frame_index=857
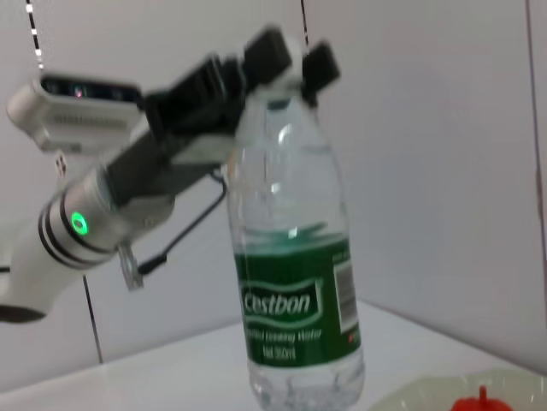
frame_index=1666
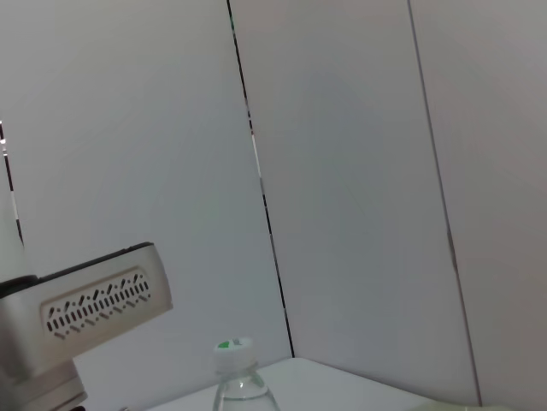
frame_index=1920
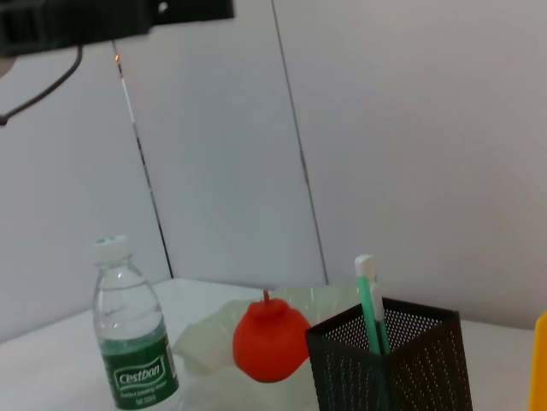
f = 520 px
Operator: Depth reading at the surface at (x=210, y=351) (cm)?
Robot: approximately 53.8 centimetres
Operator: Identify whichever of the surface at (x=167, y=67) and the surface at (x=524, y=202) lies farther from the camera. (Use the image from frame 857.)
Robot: the surface at (x=167, y=67)
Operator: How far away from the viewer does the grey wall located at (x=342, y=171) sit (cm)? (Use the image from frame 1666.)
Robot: approximately 77.0 centimetres
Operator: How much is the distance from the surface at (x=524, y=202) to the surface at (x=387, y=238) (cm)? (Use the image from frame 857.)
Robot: approximately 25.4 centimetres
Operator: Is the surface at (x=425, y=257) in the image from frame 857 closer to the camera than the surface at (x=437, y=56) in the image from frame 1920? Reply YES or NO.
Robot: NO
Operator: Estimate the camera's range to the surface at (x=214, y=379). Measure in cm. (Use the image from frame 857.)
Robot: approximately 65.2 centimetres
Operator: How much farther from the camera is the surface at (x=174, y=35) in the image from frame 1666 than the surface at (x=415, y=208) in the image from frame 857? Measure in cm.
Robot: 20.5 centimetres
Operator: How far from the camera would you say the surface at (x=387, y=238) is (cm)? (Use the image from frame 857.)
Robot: approximately 78.1 centimetres
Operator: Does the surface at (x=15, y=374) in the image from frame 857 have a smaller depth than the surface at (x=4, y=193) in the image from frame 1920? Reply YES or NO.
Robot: YES
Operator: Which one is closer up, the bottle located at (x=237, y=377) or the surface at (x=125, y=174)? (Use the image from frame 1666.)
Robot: the bottle located at (x=237, y=377)
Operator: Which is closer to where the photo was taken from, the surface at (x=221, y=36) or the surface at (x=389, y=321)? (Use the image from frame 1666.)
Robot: the surface at (x=389, y=321)
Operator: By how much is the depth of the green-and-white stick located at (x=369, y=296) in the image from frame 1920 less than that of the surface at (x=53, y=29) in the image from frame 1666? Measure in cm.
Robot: 44.8 centimetres
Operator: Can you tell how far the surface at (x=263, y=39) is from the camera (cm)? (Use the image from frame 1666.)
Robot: approximately 88.9 centimetres
